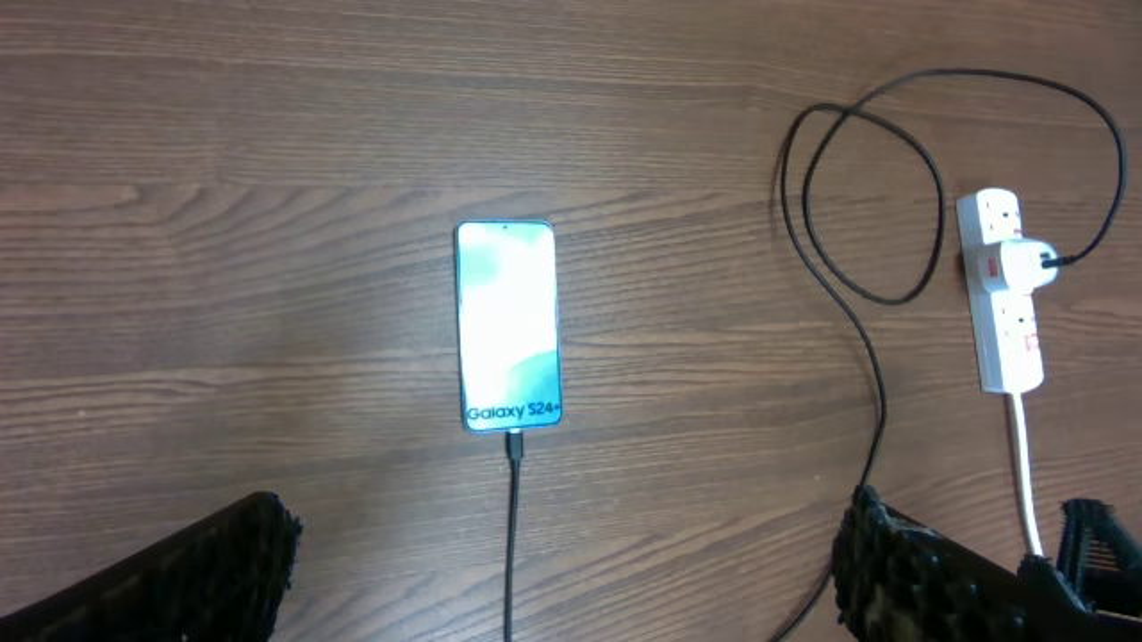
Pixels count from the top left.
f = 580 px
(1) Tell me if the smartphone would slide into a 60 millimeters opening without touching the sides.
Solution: Nope.
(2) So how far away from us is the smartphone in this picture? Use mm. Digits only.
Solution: 446
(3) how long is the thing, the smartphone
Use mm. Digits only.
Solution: 158
